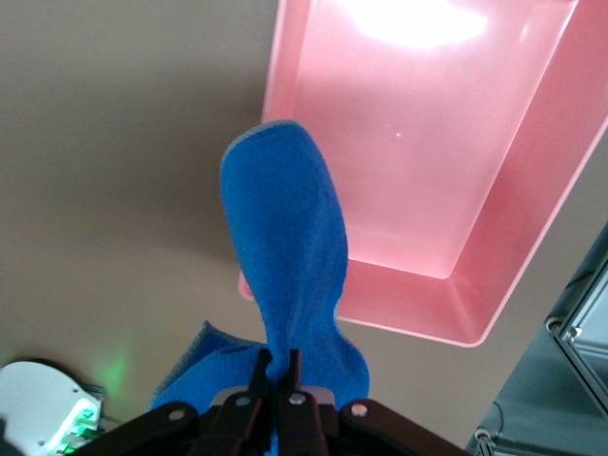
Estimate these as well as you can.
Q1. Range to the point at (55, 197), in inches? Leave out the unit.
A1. 17.7

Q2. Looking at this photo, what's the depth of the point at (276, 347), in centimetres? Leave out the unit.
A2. 14.2

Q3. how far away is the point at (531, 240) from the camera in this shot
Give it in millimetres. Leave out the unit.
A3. 320

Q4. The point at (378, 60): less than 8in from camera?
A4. no

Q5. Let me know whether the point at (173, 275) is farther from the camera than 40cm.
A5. yes

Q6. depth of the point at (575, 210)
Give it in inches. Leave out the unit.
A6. 15.5

